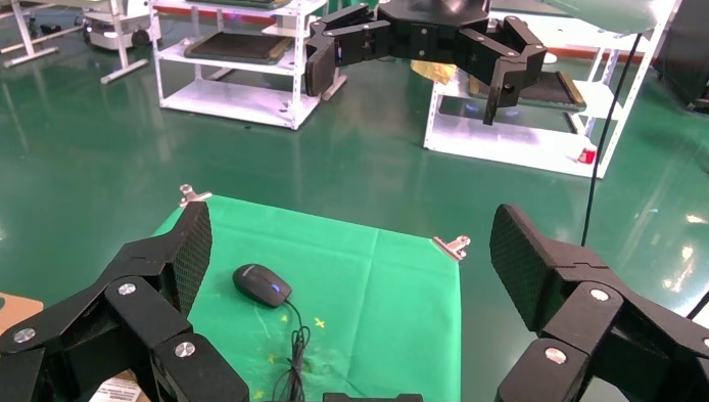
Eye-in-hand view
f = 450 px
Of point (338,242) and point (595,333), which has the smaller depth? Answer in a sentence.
It looks like point (595,333) is nearer.
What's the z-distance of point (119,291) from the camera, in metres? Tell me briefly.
Depth: 0.101 meters.
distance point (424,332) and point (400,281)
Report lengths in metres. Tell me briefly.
roughly 0.108 meters
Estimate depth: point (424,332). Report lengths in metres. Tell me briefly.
Looks like 0.699 meters.
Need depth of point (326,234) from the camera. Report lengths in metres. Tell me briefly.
Maybe 0.862 meters.
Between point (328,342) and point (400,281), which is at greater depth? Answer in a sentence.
Point (400,281) is further.
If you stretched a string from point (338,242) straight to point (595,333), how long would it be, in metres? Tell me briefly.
Best guess: 0.754 meters.
